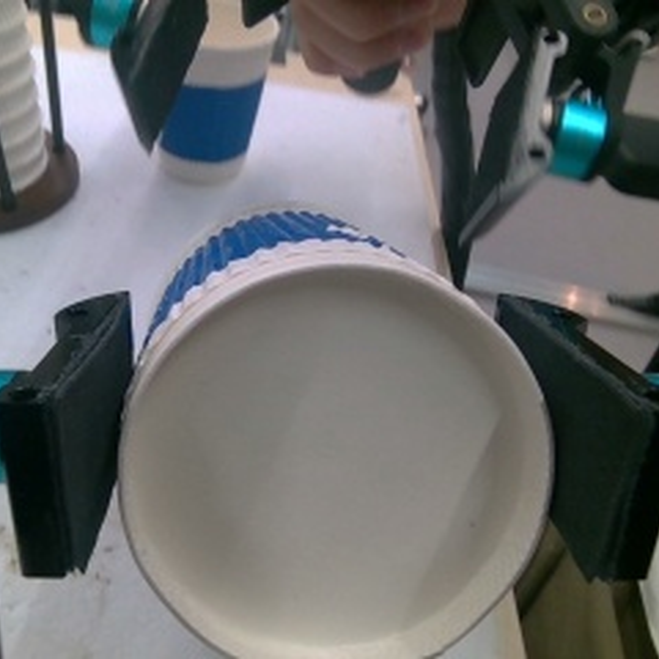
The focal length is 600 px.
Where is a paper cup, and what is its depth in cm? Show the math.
Location: (336, 459)
Opposite edges: (123, 430), (549, 440)
Size in the image = sqrt((549 - 123)**2 + (440 - 430)**2) = 426 px
Real size ~ 5.3 cm
Depth = focal length * real size / size in the image = 600 * 5.3 / 426 = 7.5 cm
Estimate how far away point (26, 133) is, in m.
0.32
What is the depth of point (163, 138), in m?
0.36
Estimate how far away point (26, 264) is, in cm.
31.6
